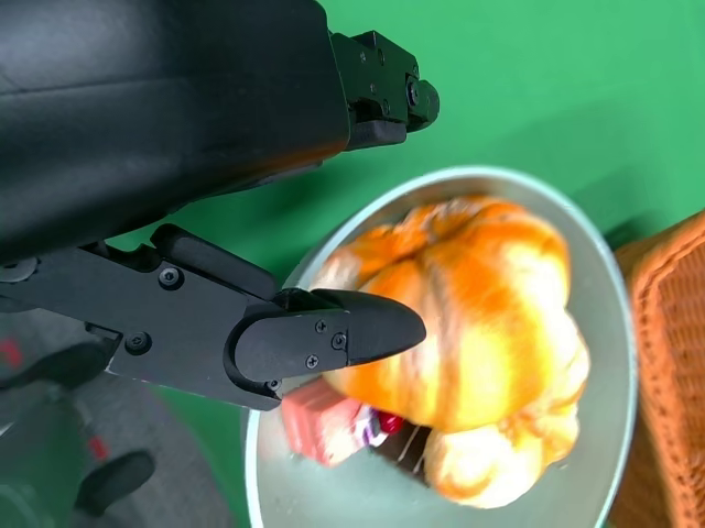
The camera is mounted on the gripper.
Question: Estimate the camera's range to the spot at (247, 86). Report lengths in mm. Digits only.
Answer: 80

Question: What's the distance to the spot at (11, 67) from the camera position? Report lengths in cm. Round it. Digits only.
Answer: 6

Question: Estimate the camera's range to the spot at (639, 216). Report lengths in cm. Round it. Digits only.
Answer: 37

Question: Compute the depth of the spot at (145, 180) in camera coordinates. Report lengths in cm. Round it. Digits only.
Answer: 7

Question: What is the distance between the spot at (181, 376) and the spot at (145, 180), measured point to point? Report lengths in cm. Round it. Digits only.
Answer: 5

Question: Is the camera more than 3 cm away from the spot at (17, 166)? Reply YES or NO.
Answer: YES

